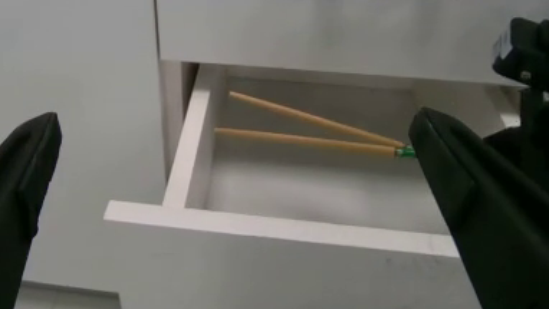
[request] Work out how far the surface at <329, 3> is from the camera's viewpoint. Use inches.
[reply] I'd estimate 15.7 inches.
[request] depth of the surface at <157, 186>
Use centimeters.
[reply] Approximately 52.7 centimeters.
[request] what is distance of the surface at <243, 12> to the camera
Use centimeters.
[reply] It's roughly 39.9 centimeters from the lens.
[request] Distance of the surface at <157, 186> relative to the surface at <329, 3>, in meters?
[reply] roughly 0.272 meters
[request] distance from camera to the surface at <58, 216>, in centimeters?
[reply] About 56.2 centimeters from the camera.
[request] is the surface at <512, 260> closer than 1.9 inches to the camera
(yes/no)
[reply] no
